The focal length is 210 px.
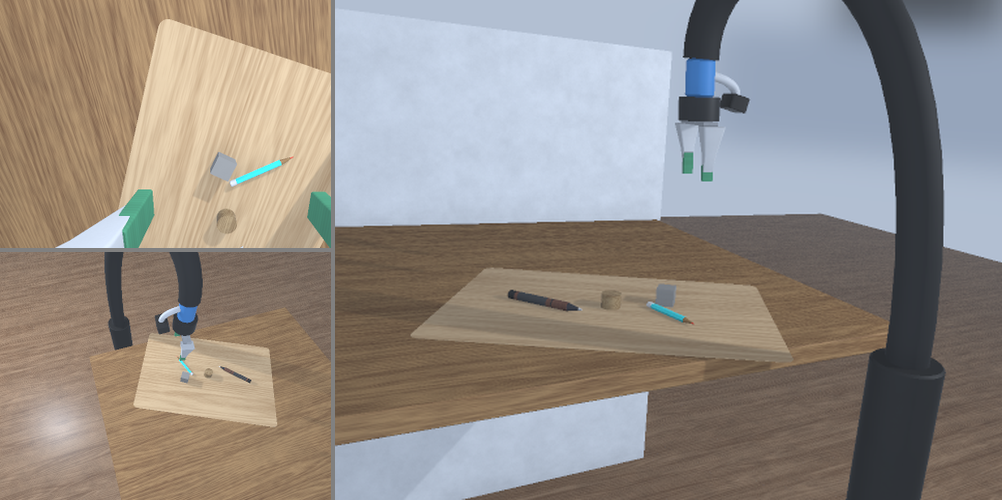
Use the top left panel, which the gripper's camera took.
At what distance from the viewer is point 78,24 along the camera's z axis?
1.096 feet

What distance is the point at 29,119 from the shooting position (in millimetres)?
367

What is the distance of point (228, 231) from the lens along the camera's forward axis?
28.6cm

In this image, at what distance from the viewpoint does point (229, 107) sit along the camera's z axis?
29.2 centimetres

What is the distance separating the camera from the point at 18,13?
352mm

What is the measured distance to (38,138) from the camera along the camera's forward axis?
36.7 cm

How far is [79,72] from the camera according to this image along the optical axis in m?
0.341

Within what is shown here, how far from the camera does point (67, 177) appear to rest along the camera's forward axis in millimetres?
364

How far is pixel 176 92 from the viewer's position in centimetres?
30.9
